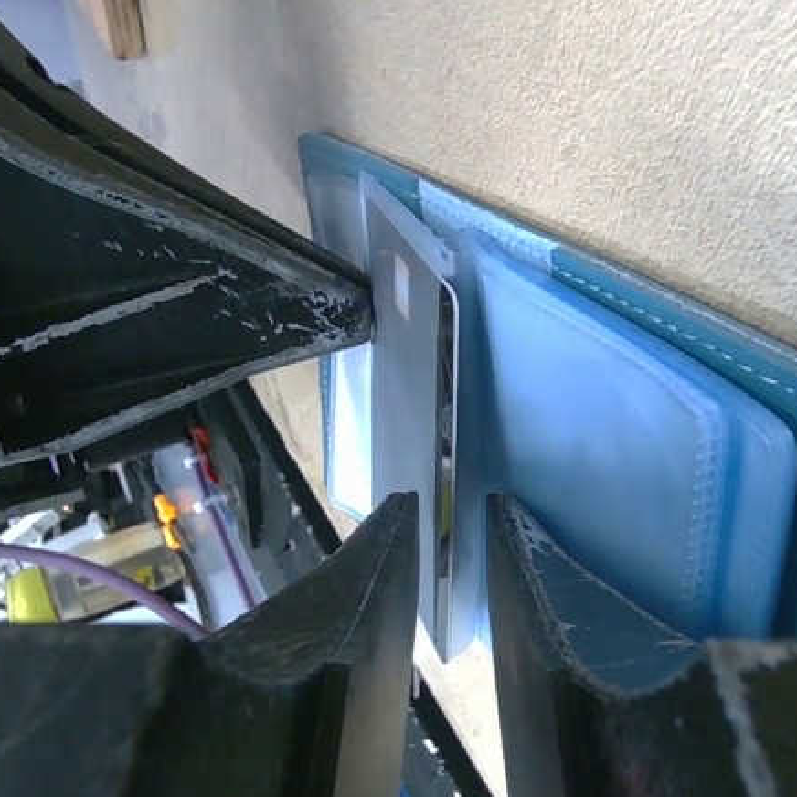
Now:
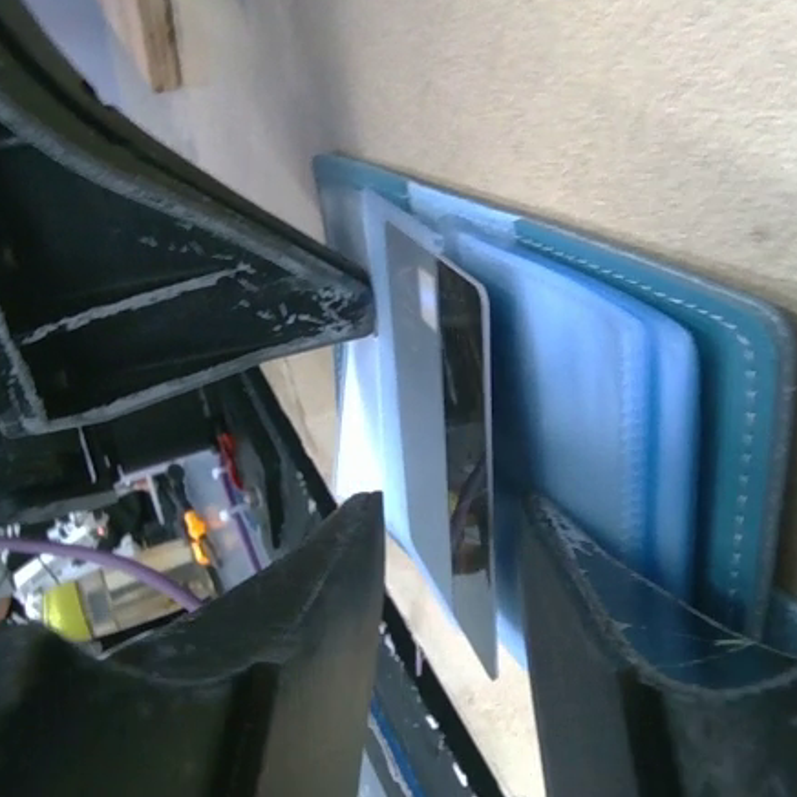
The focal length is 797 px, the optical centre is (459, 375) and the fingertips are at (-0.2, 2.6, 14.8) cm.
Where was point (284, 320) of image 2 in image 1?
[271, 330]
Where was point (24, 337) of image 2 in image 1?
out of view
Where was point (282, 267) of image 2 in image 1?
[268, 271]
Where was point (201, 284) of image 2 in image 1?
[177, 293]
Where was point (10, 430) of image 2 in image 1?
out of view
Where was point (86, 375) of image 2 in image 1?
[47, 398]
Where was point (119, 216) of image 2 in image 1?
[79, 219]
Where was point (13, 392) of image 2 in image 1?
out of view
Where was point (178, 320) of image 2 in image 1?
[151, 334]
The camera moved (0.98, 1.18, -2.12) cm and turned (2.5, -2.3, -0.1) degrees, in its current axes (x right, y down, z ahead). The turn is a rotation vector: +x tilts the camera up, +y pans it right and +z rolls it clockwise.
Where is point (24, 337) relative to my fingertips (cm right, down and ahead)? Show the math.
Same point in image 1: out of view, so can't triangulate
Estimated depth ~ 16.6 cm
Right of the camera = (x - centre x) * depth / focal length = (24 - 459) * 16.6 / 797 = -9.1 cm
Down from the camera = (y - centre y) * depth / focal length = (337 - 375) * 16.6 / 797 = -0.8 cm
From the fingertips = (right, down, depth) - fingertips = (-9.1, -0.8, 16.6) - (-0.2, 2.6, 14.8) = (-8.9, -3.4, 1.8) cm
Between the fingers? no
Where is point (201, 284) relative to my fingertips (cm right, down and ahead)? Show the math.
Same point in image 1: (177, 293)
Lens distortion: small
With the camera's turn undone = (177, 293) rotated by (-2.5, 2.3, 0.1) degrees = (214, 328)
Parallax in y = 328 - 284 = 44 px
Pixels from centre = 328 - 375 = -47 px
Depth = (focal length * move down - pixels from centre * move ahead) / parallax = (797 * 1.18 - (-47) * (-2.12)) / 44 = (940.46 - 99.64) / 44 = 840.82 / 44 = 19.1 cm
Right of the camera = (x - centre x) * depth / focal length = (201 - 459) * 19.1 / 797 = -6.2 cm
Down from the camera = (y - centre y) * depth / focal length = (284 - 375) * 19.1 / 797 = -2.2 cm
From the fingertips = (right, down, depth) - fingertips = (-6.2, -2.2, 19.1) - (-0.2, 2.6, 14.8) = (-6.0, -4.8, 4.3) cm
Between the fingers? no
